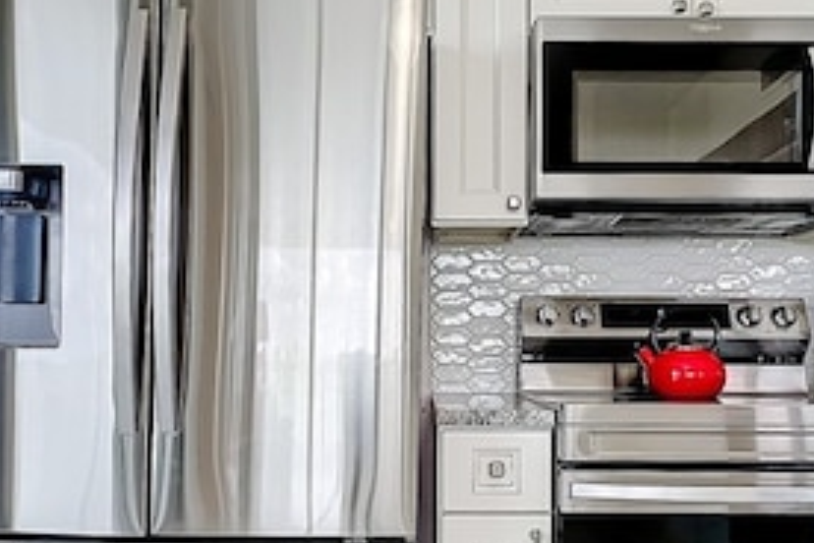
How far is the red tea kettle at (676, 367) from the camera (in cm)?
209.2
